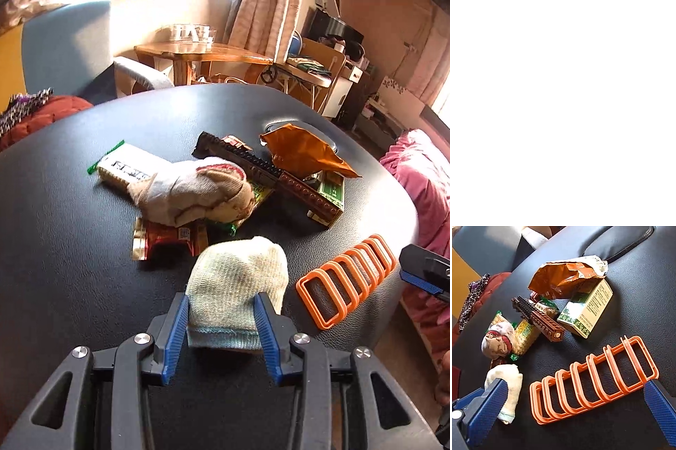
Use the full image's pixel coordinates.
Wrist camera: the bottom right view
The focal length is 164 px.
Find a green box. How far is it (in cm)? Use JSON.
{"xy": [589, 309], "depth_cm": 18.7}
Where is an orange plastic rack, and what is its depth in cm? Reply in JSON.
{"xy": [594, 378], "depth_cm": 14.7}
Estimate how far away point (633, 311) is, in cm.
18.0
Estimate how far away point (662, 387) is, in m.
0.09
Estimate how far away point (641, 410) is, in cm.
12.5
